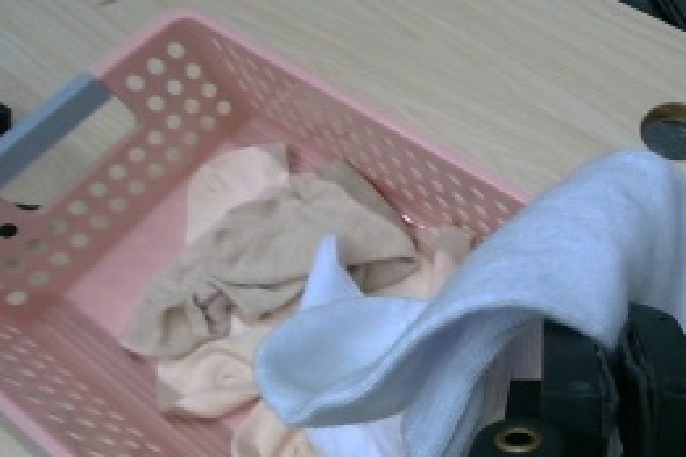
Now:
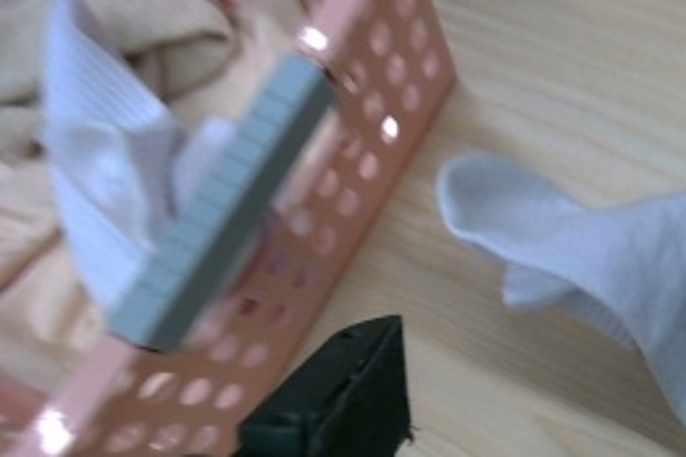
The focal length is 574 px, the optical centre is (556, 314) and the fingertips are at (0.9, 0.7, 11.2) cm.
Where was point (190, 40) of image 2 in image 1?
[390, 261]
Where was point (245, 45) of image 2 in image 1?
[423, 265]
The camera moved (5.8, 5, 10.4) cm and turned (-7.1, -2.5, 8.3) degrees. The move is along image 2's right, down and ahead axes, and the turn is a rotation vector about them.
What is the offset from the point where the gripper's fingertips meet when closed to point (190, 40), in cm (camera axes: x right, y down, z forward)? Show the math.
Match in image 1: (390, 261)
Lens distortion: small
With the camera's turn undone = (390, 261) rotated by (7.1, 2.5, -8.3) degrees = (403, 212)
Shift in x = 403 − 190 = 213 px
Pixels from centre = 403 − 556 = -153 px
Depth = (focal length × move right − pixels from centre × move ahead) ÷ shift = (574 × 5.8 − (-153) × 10.4) ÷ 213 = (3329.2 − (-1591.2)) ÷ 213 = 4920.4 ÷ 213 = 23.1 cm
Right of the camera ≈ -14.9 cm
Down from the camera ≈ -11.2 cm
From the fingertips = (right, down, depth) − fingertips = (-14.9, -11.2, 23.1) − (0.9, 0.7, 11.2) = (-15.8, -11.9, 11.9) cm
Between the fingers? no
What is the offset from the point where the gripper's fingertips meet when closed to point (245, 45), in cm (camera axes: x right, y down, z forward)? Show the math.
Match in image 1: (423, 265)
Lens distortion: small
With the camera's turn undone = (423, 265) rotated by (7.1, 2.5, -8.3) degrees = (436, 211)
Shift in x = 436 − 245 = 191 px
Pixels from centre = 436 − 556 = -120 px
Depth = (focal length × move right − pixels from centre × move ahead) ÷ shift = (574 × 5.8 − (-120) × 10.4) ÷ 191 = (3329.2 − (-1248)) ÷ 191 = 4577.2 ÷ 191 = 24.0 cm
Right of the camera ≈ -13.1 cm
Down from the camera ≈ -11.4 cm
From the fingertips = (right, down, depth) − fingertips = (-13.1, -11.4, 24.0) − (0.9, 0.7, 11.2) = (-14.0, -12.1, 12.8) cm
Between the fingers? no
